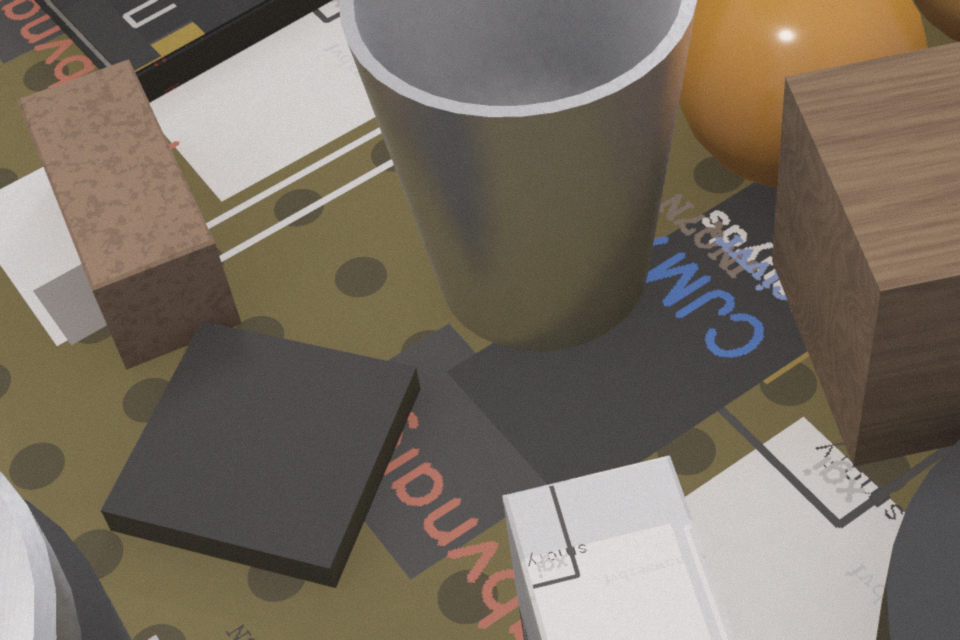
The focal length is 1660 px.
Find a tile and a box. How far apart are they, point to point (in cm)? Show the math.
Tile: pixel (264, 452), depth ≈ 38.0 cm
Box: pixel (129, 213), depth ≈ 39.8 cm
Gap across the image ≈ 6.6 cm
Depth gap = 39.8 - 38.0 = 1.8 cm
Distance = sqrt(gap across the image^2 + depth gap^2) = sqrt(6.6^2 + 1.8^2) = 6.8 cm
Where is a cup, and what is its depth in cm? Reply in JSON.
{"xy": [531, 176], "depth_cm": 34.1}
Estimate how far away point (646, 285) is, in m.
0.411
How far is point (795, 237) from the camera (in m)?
0.384
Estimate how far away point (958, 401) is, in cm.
36.1
